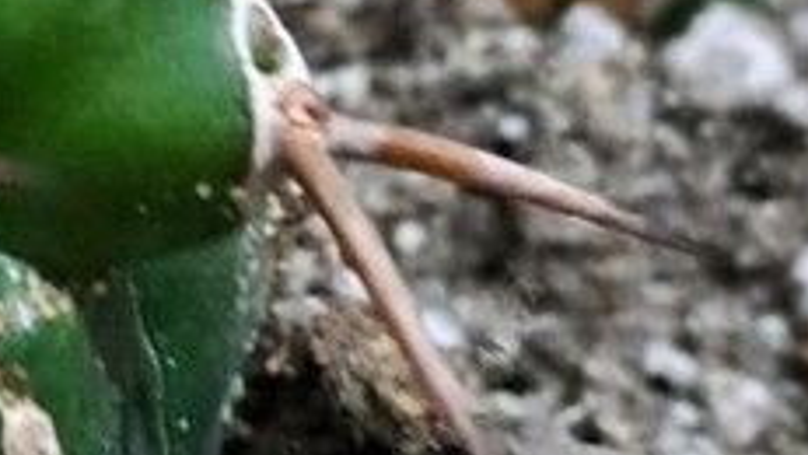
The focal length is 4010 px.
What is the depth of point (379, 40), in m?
0.194
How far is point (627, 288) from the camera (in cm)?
18.1
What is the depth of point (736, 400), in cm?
17.8
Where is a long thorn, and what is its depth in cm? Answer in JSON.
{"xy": [491, 176], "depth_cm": 13.5}
